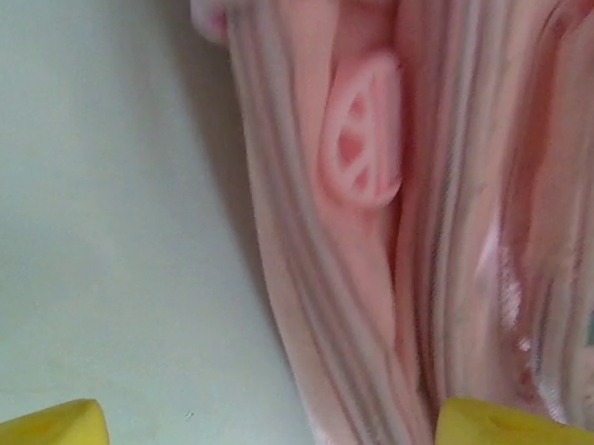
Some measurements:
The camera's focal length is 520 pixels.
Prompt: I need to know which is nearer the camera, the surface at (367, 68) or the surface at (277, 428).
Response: the surface at (367, 68)

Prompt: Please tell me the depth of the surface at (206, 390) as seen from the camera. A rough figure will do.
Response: 150 mm

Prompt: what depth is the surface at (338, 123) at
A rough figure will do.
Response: 115 mm

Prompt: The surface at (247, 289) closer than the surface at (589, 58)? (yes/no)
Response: no

